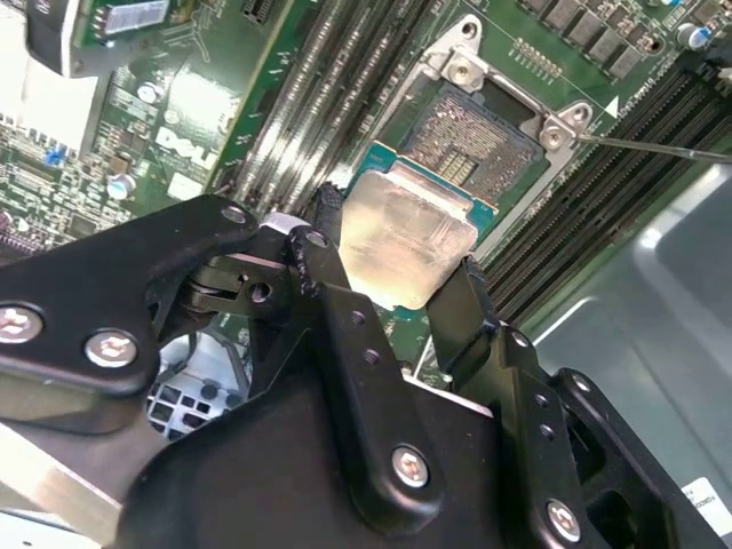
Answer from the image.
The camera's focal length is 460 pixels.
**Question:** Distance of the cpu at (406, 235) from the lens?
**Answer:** about 14.1 centimeters

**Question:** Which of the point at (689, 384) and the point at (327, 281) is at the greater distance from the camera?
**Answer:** the point at (689, 384)

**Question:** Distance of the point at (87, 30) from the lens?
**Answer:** about 10.3 centimeters

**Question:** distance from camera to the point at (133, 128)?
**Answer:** about 18.5 centimeters

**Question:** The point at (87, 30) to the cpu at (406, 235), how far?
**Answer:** about 9.6 centimeters

